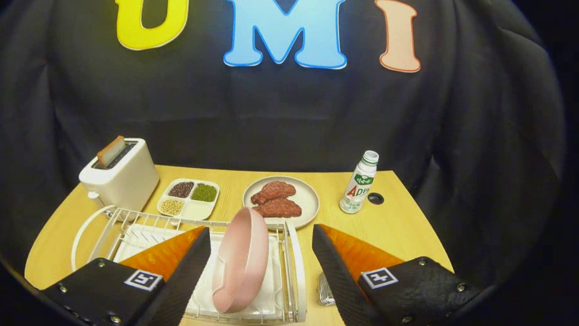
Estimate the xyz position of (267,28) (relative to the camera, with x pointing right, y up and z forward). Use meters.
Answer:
(-0.048, 0.416, 0.454)

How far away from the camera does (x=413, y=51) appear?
0.504 m

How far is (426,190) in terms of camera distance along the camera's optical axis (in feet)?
2.649

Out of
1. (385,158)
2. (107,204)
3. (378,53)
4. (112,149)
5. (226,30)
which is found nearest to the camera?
(107,204)

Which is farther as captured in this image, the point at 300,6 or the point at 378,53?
the point at 378,53

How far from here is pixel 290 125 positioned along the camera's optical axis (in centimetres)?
63.3

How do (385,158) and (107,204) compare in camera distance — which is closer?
(107,204)

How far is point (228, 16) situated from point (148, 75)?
324 mm

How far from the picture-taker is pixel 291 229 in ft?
1.168

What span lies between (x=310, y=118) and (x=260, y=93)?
17.5 cm

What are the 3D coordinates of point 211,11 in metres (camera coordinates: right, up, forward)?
(-0.203, 0.482, 0.401)

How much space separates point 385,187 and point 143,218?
738mm

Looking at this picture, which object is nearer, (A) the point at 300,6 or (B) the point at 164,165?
(A) the point at 300,6

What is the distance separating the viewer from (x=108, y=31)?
341 millimetres

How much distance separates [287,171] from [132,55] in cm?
70.5

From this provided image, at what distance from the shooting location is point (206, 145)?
65.3 cm

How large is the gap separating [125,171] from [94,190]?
0.331 feet

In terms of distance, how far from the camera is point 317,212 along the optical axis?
0.500 m

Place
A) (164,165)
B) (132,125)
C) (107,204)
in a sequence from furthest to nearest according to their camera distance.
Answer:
(164,165) → (132,125) → (107,204)

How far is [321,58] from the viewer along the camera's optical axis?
0.513 meters

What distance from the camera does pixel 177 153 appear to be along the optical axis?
656mm

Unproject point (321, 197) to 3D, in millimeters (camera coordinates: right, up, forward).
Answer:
(96, -118, 605)

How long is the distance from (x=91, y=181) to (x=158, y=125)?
0.345m
